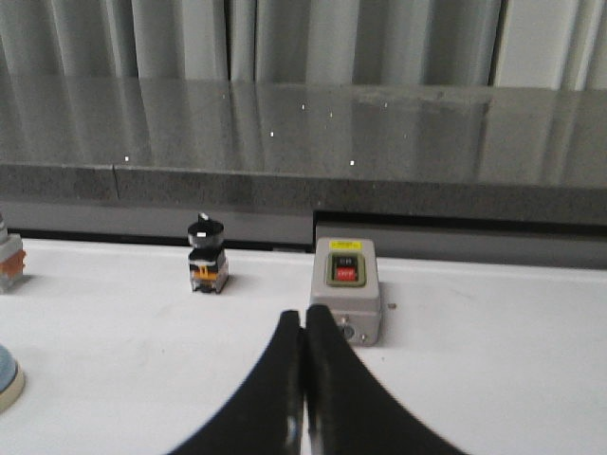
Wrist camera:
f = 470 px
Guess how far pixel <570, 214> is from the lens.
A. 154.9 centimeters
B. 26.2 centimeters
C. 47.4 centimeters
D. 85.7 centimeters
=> C. 47.4 centimeters
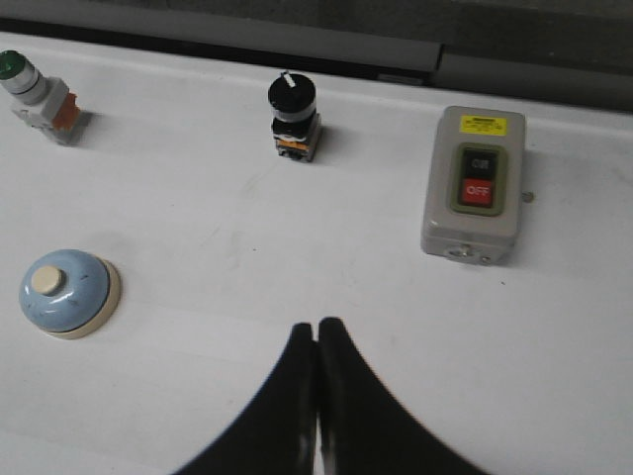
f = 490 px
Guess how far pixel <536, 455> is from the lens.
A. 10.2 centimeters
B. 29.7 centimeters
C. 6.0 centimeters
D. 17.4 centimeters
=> B. 29.7 centimeters
